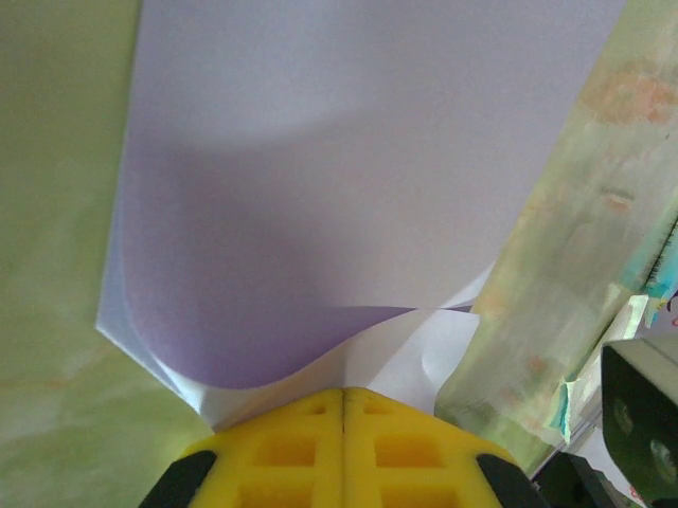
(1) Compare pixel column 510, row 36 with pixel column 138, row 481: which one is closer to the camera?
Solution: The nearer one is pixel column 138, row 481.
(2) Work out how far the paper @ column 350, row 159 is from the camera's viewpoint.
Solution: Approximately 0.068 m.
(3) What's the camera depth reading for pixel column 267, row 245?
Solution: It's 0.063 m away.
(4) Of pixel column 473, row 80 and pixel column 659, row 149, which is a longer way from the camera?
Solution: Pixel column 659, row 149 is more distant.
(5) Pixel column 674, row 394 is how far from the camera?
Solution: That's 0.102 m.
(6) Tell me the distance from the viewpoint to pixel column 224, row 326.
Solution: It's roughly 0.063 m from the lens.
